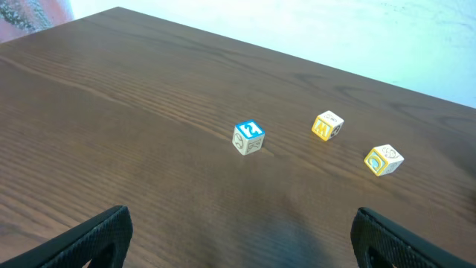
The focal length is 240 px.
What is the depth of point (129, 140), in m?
0.305
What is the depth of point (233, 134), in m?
0.345
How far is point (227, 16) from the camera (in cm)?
60.3
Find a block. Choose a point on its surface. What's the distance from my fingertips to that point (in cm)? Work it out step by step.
Where the fingertips would meet: pixel (237, 220), depth: about 9.5 cm
Block: pixel (248, 134), depth: about 30.3 cm
Forward = object depth - fingertip depth = 30.3 - 9.5 = 20.8 cm
Right of the fingertips: about 1.1 cm
Down from the fingertips: about -3.4 cm
Distance = sqrt(forward^2 + right^2 + down^2) = sqrt(20.8^2 + 1.1^2 + (-3.4)^2) = 21.1 cm
